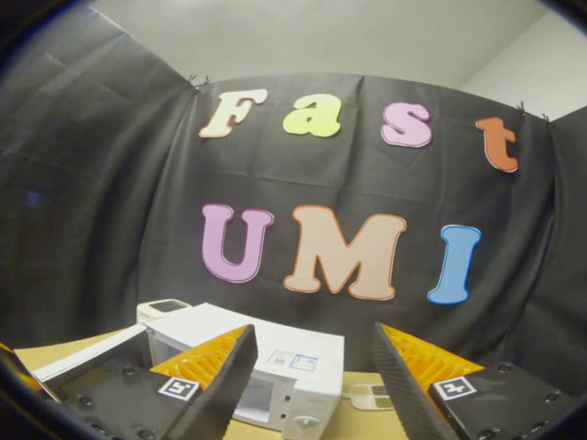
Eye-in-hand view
Q: Note to self: check how much farther the spot at (242,250) is from the camera than the spot at (457,253). Use a full sentence.
A: Relative to the spot at (457,253), the spot at (242,250) is further back by 0.187 metres.
Q: Note to self: check how much farther the spot at (443,180) is from the camera than the microwave at (287,370). Use a full sentence.
A: Relative to the microwave at (287,370), the spot at (443,180) is further back by 0.343 metres.
Q: Note to self: check how much farther the spot at (134,253) is from the camera than the spot at (464,289). Use a full sentence.
A: Relative to the spot at (464,289), the spot at (134,253) is further back by 0.331 metres.
Q: Tell me the distance between the camera and the spot at (227,179). Use a full sentence.
A: Along the camera's viewing axis, the spot at (227,179) is 0.904 metres out.
Q: What's the depth of the spot at (299,264) in this frame? Use a full sentence.
A: In camera coordinates, the spot at (299,264) has a depth of 0.788 metres.
